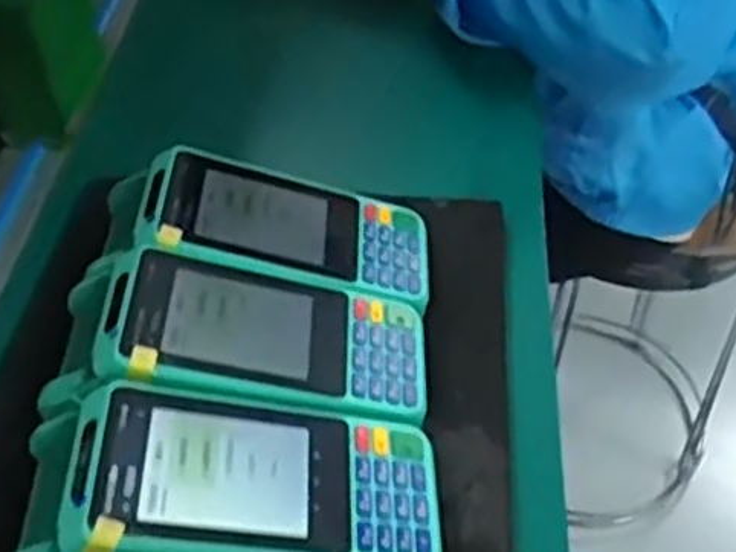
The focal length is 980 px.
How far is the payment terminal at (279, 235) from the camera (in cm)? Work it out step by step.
Opposite edges: (141, 191), (426, 258)
Physical size ≈ 15.3 cm
Size in the image = √((426 − 141)² + (258 − 191)²) = 293 px
Distance from the camera = focal length × physical size ÷ size in the image = 980 × 15.3 ÷ 293 = 51.2 cm
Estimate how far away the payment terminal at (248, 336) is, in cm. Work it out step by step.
Opposite edges: (72, 304), (423, 355)
Physical size ≈ 16.6 cm
Size in the image = √((423 − 72)² + (355 − 304)²) = 355 px
Distance from the camera = focal length × physical size ÷ size in the image = 980 × 16.6 ÷ 355 = 45.8 cm
